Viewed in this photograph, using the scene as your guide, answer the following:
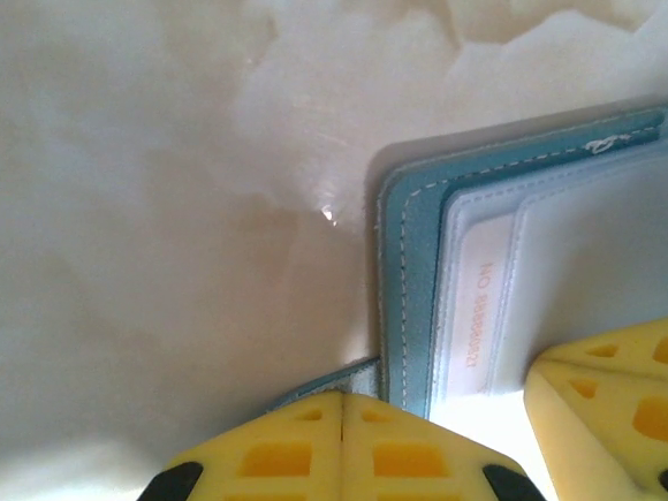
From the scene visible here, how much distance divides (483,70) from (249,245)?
0.143 feet

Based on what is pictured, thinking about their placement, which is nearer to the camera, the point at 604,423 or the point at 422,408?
the point at 604,423

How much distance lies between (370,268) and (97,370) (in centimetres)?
4.6

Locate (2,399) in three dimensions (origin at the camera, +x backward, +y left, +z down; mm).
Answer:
(-66, 48, 22)

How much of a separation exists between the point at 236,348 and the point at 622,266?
0.09 meters

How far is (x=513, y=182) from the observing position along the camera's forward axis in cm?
7.7

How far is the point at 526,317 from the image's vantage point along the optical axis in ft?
0.32

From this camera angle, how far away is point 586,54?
7.3 centimetres

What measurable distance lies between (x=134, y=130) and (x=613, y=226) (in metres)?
0.09

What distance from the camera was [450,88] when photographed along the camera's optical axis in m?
0.07

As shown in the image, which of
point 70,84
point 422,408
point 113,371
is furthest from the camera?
point 422,408

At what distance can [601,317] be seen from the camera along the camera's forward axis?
0.357 ft

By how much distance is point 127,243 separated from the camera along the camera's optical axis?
61 mm

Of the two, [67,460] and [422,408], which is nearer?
[67,460]

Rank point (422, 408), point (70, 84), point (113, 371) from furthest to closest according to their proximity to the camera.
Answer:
point (422, 408)
point (113, 371)
point (70, 84)

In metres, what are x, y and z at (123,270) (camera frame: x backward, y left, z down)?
(-0.063, 0.029, 0.003)

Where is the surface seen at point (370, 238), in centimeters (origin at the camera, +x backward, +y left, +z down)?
(-7.6, -0.6, -0.2)

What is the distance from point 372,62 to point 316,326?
1.76 inches

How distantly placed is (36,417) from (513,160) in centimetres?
8.7

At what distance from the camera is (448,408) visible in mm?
104

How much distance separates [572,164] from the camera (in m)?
0.08

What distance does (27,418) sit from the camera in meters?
0.07

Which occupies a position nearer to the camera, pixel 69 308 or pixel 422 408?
pixel 69 308
